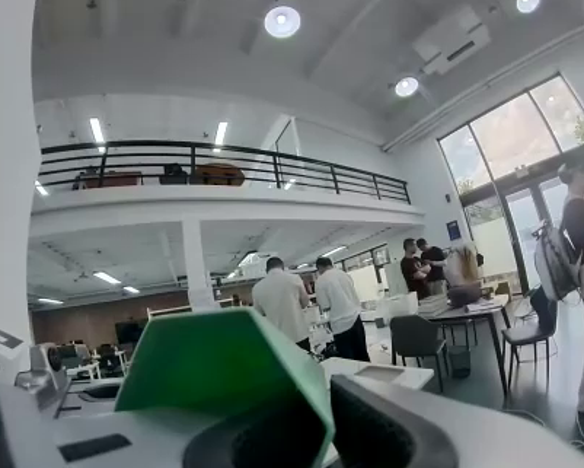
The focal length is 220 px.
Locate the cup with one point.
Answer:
[225,362]

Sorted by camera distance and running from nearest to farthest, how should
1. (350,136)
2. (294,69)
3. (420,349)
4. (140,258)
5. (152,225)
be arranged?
1. (420,349)
2. (152,225)
3. (140,258)
4. (294,69)
5. (350,136)

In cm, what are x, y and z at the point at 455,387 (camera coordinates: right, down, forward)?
(149.7, 140.3, 138.4)

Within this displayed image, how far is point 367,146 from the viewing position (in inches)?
217.05

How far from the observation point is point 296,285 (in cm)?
196.3

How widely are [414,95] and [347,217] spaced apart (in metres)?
4.071

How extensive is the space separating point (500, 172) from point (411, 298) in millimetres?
4211

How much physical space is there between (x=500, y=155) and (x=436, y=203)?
75.37 inches

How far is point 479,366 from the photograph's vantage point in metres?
1.527

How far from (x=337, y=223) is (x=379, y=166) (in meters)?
2.472

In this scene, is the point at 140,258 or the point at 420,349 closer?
the point at 420,349

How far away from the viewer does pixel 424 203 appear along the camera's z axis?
16.668 feet

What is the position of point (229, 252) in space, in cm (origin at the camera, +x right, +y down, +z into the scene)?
(-139.5, 40.1, 484.3)

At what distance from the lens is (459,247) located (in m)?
4.036

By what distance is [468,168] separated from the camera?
4.185 meters

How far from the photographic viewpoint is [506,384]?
0.950 metres

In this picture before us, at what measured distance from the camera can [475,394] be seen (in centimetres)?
115.6

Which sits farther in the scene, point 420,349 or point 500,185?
point 500,185
